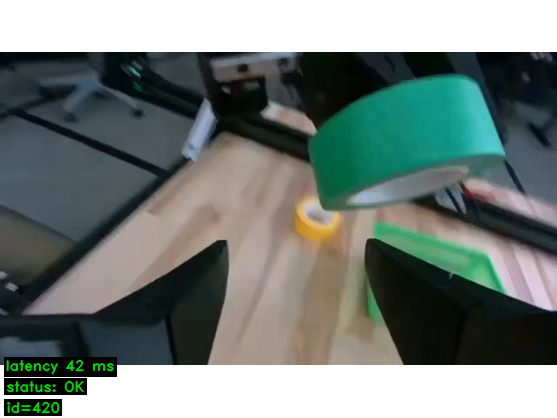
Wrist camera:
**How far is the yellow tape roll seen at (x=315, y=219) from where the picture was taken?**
Roughly 38.3 centimetres

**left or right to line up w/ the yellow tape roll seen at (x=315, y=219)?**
Right

